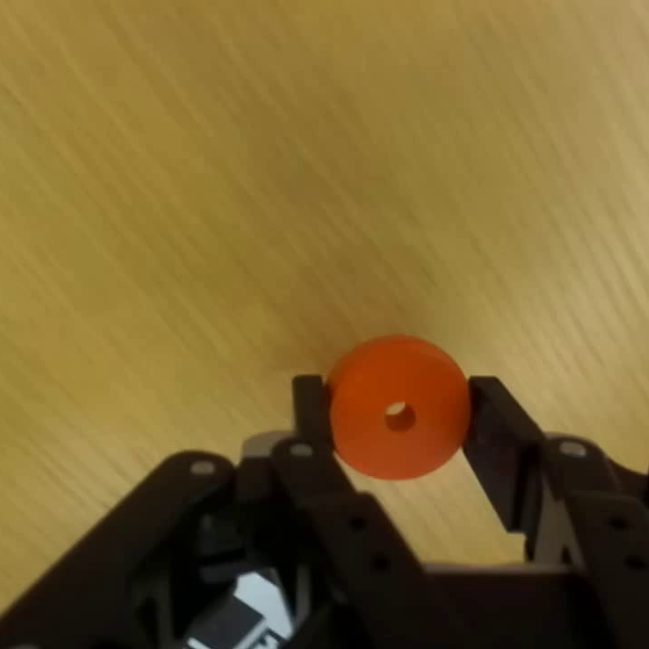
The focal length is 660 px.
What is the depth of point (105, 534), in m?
0.101
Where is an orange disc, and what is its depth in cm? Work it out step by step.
Position in the image: (397, 384)
Opposite edges: (389, 336), (409, 478)
Size in pixels = √((409 - 389)² + (478 - 336)²) = 143 px
Physical size ≈ 3.5 cm
Distance = focal length · physical size / size in pixels = 660 · 3.5 / 143 = 16.2 cm
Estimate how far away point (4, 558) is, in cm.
19.7
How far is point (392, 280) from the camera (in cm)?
18.2
